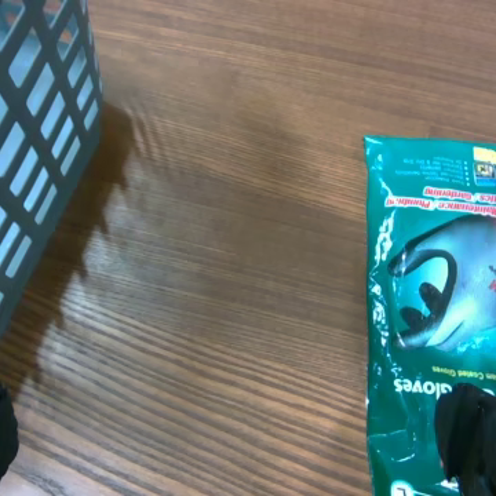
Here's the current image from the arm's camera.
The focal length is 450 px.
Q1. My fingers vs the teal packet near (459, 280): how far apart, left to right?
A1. right by 15.4 centimeters

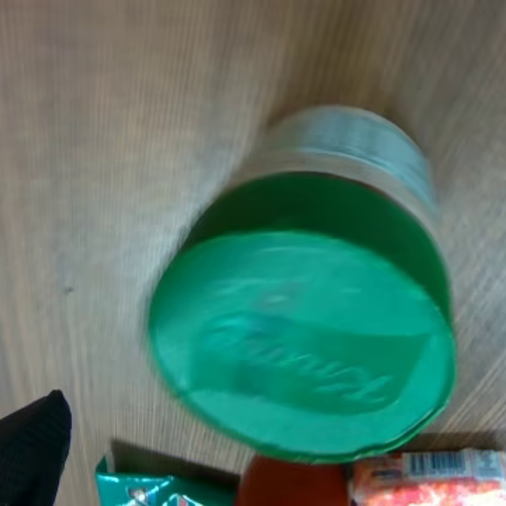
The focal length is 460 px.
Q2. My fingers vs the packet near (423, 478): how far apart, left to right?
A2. right by 6.3 centimeters

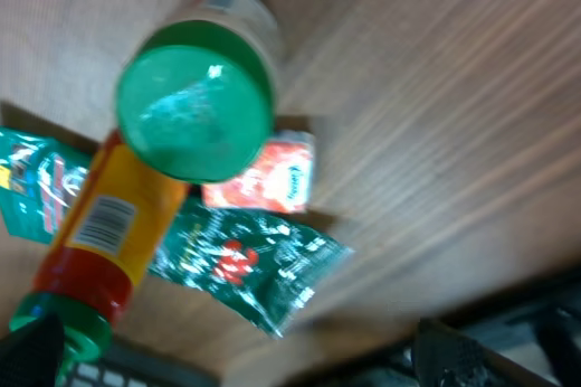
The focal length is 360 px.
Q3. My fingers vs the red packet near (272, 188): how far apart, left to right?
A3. right by 2.2 centimeters

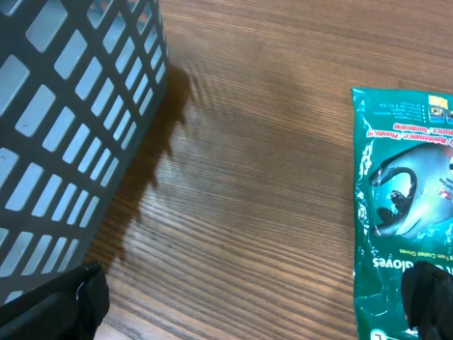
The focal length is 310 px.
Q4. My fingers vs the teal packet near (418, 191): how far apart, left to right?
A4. right by 15.3 centimeters

